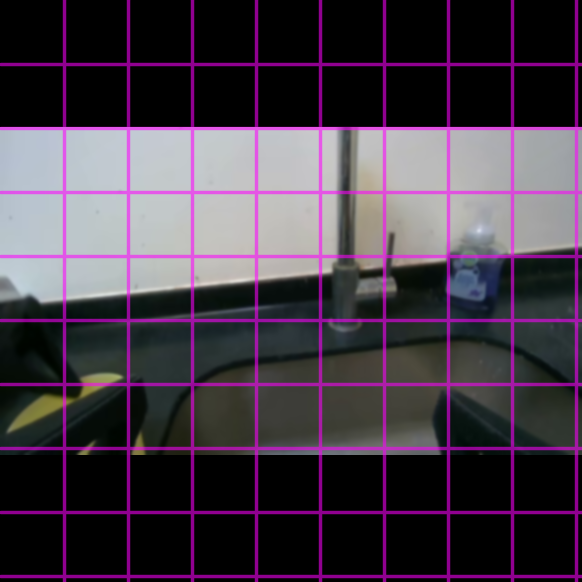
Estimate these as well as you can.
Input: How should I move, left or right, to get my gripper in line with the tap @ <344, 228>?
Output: right
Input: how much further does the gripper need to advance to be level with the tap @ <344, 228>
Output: 0.37 metres
